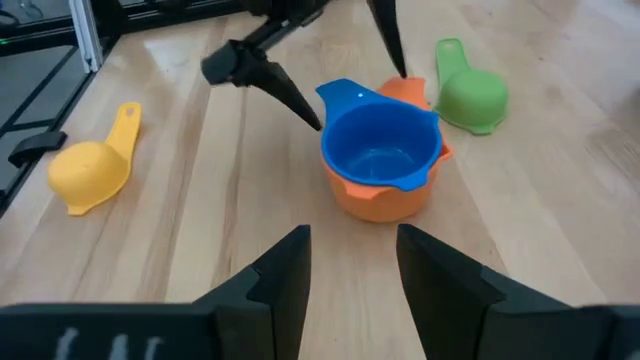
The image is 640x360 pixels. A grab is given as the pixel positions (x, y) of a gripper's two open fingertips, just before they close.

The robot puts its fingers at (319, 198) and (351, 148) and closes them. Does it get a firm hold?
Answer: No

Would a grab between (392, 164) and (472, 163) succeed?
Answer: Yes

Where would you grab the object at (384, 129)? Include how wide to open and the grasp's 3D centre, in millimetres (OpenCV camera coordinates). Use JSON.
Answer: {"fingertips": [[324, 199], [439, 176]], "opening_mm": 90, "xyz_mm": [47, 5, 250]}

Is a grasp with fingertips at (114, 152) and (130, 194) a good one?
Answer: No

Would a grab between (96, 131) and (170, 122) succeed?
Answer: No

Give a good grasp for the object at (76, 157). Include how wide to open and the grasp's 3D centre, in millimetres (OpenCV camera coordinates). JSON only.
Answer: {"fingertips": [[45, 197], [139, 152]], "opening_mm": 89, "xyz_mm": [-215, -7, 305]}

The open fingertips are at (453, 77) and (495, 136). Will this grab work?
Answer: Yes

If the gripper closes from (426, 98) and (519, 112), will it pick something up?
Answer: Yes

